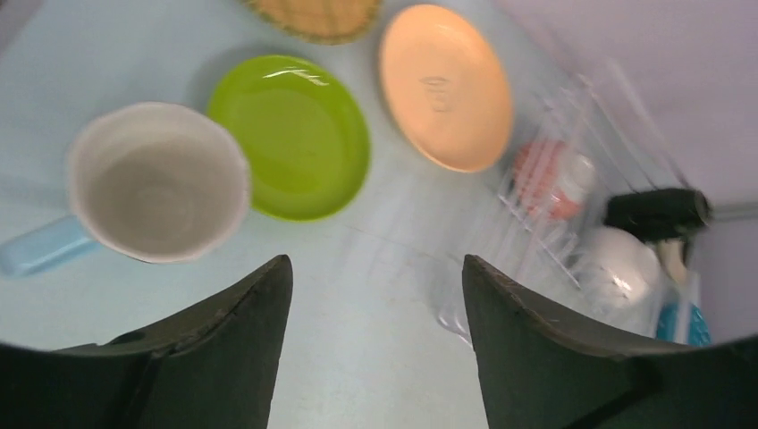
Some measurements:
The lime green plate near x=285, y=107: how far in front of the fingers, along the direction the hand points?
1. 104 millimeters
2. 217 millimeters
2

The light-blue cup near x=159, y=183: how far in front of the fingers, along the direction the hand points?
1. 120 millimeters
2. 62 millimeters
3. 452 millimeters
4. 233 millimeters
1

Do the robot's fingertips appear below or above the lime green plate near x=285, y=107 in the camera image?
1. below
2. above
1

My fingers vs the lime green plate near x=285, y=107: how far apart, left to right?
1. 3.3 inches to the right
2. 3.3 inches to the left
2

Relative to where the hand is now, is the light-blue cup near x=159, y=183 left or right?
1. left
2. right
1

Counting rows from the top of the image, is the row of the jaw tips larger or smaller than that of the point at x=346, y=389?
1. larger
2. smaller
2

